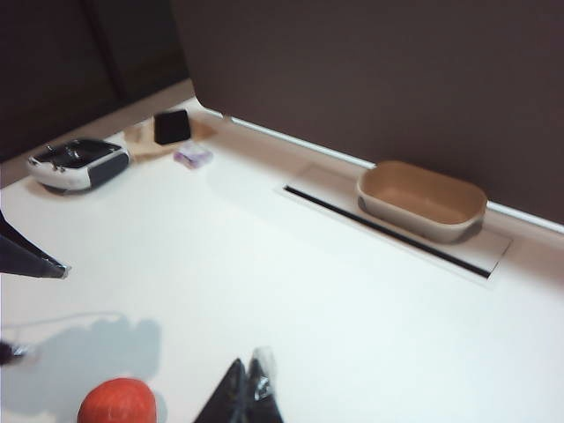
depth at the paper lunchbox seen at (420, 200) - 2.2 feet
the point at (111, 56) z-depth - 9.7 feet
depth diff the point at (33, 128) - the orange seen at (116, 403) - 7.6 feet
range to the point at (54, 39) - 8.7 feet
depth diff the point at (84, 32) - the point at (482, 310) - 7.5 feet
